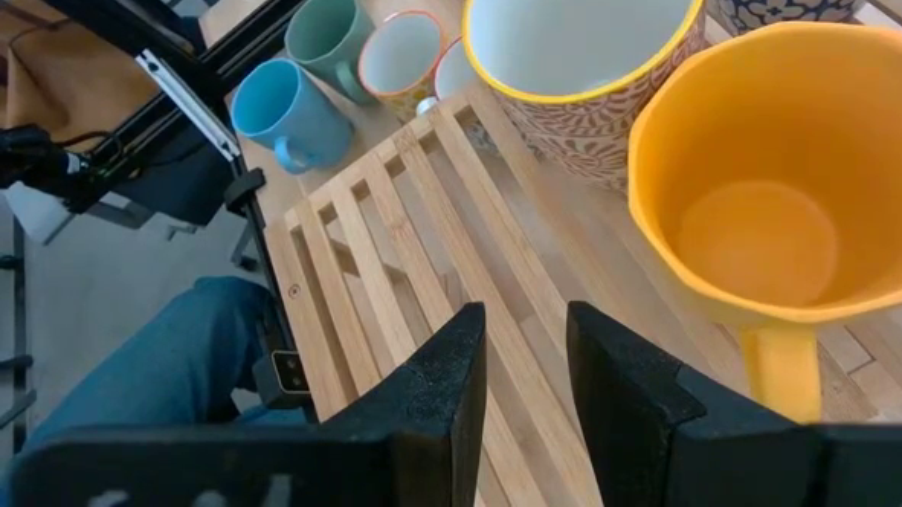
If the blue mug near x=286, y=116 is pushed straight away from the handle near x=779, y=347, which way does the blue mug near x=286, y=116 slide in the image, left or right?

Left.

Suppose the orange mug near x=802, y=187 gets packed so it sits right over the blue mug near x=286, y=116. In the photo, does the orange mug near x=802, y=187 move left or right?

Left.

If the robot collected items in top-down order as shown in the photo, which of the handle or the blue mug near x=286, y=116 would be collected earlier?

The blue mug.

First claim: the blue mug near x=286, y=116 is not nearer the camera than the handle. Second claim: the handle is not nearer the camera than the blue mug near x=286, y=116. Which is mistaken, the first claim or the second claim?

The second claim.

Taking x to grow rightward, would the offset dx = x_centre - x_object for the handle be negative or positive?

Negative.

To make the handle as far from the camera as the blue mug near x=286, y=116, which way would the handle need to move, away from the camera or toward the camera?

Away from the camera.

